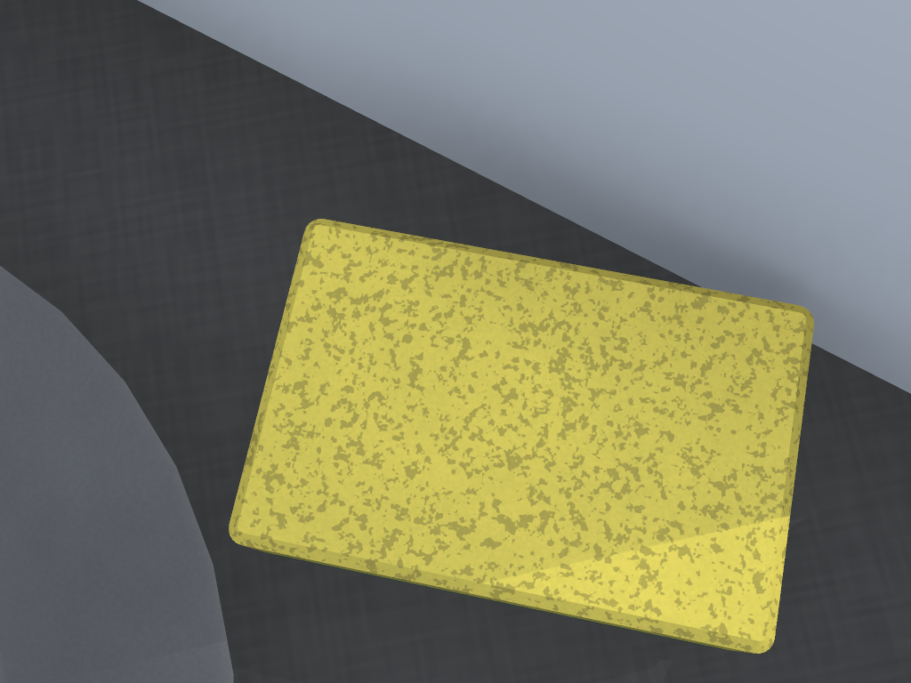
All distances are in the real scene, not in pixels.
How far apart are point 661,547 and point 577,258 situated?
0.223 ft

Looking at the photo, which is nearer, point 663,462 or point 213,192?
point 663,462

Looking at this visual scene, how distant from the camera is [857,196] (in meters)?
0.155

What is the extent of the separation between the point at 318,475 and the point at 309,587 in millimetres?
34

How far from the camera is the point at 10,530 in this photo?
0.200m

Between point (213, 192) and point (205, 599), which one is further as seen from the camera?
point (213, 192)

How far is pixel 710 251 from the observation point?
0.652 ft

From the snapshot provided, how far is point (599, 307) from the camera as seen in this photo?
18.7 cm

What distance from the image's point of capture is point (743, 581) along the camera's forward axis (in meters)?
0.174

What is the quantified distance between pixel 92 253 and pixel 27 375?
3.5 centimetres

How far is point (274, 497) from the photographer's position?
0.593 feet

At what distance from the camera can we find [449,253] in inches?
7.52

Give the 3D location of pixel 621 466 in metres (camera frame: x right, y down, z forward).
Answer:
(0.028, 0.021, 0.180)

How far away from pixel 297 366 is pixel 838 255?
9.4 cm

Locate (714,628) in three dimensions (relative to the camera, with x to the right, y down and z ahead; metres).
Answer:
(0.043, 0.047, 0.173)

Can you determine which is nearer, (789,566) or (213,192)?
(789,566)

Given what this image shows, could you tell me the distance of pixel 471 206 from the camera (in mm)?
223
